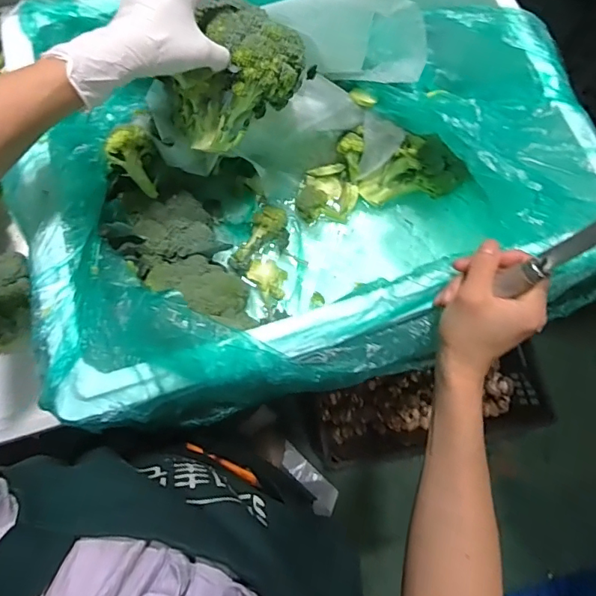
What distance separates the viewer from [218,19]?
0.387m

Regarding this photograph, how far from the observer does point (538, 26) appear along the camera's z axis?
48.0 centimetres

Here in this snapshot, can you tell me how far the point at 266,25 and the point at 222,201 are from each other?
24.9cm

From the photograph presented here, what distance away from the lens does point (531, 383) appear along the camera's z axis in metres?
1.206

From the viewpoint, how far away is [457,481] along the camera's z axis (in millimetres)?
398

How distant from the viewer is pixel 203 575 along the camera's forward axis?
11.84 inches

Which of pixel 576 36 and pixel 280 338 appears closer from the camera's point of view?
pixel 280 338

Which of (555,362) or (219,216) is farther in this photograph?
(555,362)

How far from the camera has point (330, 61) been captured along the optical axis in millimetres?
510

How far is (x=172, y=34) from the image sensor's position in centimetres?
34.2

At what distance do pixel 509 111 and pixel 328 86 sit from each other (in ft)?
0.679

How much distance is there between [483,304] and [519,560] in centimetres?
125.2

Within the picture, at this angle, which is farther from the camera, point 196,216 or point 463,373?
point 196,216

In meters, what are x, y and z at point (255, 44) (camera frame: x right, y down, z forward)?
(-0.040, -0.239, 0.403)

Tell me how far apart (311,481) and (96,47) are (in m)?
1.215

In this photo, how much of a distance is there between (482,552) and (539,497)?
1127 millimetres

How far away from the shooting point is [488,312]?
1.228 feet

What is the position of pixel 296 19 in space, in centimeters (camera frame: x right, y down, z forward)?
(-0.2, -30.2, 46.1)

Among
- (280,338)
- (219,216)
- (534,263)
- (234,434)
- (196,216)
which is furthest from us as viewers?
(234,434)

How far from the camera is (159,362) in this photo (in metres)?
0.378

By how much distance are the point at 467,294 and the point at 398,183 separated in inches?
10.86

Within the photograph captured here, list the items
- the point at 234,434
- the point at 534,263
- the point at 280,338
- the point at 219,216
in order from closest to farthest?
the point at 534,263
the point at 280,338
the point at 219,216
the point at 234,434

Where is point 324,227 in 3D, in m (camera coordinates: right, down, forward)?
(0.035, -0.101, 0.630)
